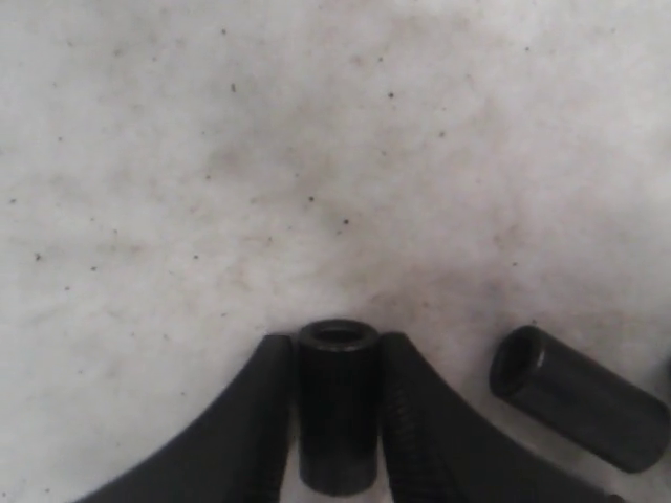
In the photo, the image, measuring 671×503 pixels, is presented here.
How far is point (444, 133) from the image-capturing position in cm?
11.2

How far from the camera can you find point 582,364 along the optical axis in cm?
10.8

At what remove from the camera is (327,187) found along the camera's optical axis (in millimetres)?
114

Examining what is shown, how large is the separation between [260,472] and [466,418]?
0.106 feet

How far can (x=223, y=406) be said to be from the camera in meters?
0.08

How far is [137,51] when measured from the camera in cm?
10.9

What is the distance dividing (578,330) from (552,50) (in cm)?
6.3

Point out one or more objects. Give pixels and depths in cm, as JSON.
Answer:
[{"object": "sleeve", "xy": [338, 414], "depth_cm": 10.7}]

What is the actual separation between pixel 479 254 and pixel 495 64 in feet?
0.14

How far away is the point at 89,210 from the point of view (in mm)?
115

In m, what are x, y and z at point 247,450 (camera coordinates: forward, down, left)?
(0.071, 0.031, 0.012)

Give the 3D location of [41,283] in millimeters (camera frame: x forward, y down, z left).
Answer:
(118, 13, 68)

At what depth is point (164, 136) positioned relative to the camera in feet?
0.37

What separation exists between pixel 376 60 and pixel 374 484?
10.0 cm

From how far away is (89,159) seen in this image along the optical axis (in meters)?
0.11
